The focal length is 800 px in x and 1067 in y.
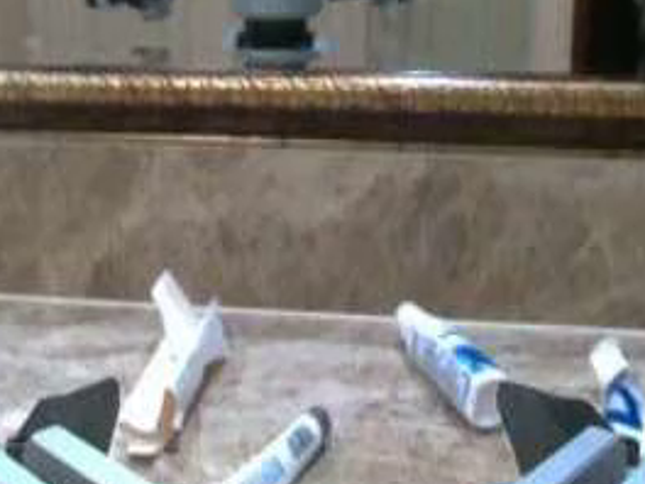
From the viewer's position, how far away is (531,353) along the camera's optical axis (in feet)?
2.401

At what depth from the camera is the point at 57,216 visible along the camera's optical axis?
0.777 m

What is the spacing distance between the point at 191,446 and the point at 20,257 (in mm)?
298

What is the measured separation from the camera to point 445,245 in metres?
0.763

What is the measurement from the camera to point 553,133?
2.395 feet

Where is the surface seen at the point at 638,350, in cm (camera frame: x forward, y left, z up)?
(74.4, -28.1, -7.1)

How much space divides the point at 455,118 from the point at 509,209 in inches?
3.28

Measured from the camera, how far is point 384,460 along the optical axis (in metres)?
0.594

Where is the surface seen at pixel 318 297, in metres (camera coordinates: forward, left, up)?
(0.780, 0.006, -0.039)

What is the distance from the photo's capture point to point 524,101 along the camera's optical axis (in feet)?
2.348

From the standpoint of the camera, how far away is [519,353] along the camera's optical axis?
2.396ft

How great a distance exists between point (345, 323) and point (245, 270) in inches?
4.10

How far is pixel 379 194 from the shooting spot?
0.755 m

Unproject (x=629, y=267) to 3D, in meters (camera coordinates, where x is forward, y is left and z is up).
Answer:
(0.759, -0.280, -0.016)

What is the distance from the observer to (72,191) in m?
0.770
